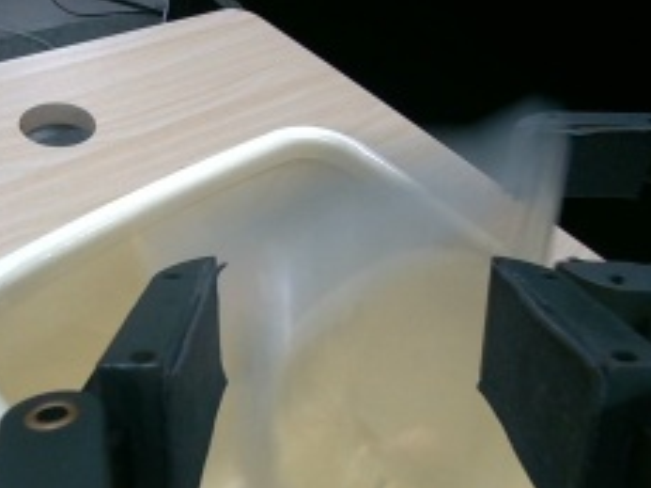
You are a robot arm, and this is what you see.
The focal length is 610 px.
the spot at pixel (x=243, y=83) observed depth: 20.2 inches
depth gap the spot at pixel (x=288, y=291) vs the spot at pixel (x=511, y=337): 6.4 inches
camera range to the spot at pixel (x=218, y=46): 21.4 inches
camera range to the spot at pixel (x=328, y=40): 46.4 inches
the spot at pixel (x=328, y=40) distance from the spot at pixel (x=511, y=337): 45.8 inches
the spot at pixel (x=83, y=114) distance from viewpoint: 17.2 inches
